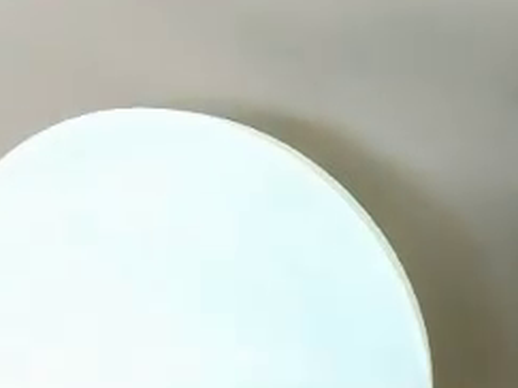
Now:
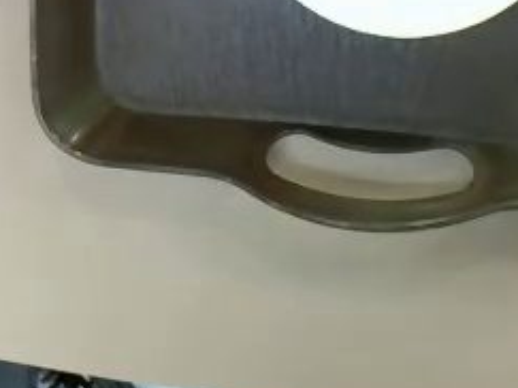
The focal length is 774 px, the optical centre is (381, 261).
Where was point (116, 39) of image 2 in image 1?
out of view
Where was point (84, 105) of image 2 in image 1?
out of view
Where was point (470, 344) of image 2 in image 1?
out of view
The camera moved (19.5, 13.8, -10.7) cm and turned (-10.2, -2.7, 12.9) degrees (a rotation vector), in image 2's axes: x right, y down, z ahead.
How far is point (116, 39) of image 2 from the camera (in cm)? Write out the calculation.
Match in image 1: out of view, so can't triangulate
Estimated depth ≈ 31.1 cm
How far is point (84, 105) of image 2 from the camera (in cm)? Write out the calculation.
Match in image 1: out of view, so can't triangulate
Estimated depth ≈ 31.4 cm
